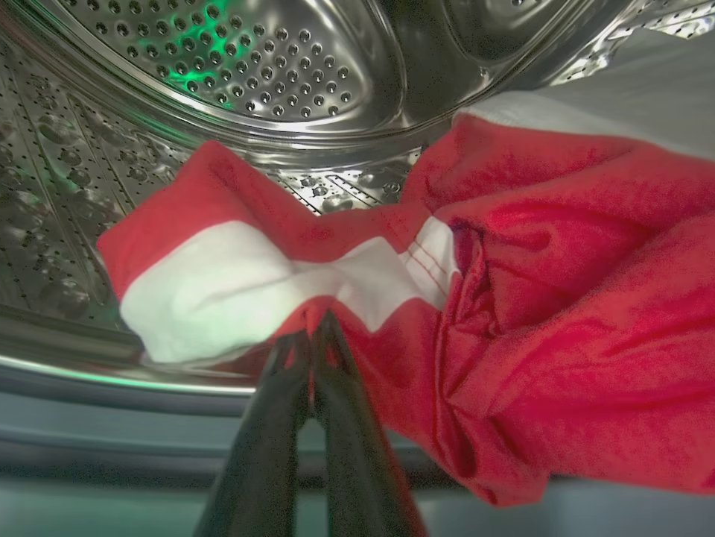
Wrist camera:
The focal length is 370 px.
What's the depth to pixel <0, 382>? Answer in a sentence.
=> Pixel <0, 382> lies at roughly 10.9 centimetres from the camera.
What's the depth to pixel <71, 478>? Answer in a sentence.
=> Pixel <71, 478> lies at roughly 11.5 centimetres from the camera.
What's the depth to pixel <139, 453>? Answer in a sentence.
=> Pixel <139, 453> lies at roughly 13.0 centimetres from the camera.
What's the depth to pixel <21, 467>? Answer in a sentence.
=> Pixel <21, 467> lies at roughly 10.7 centimetres from the camera.
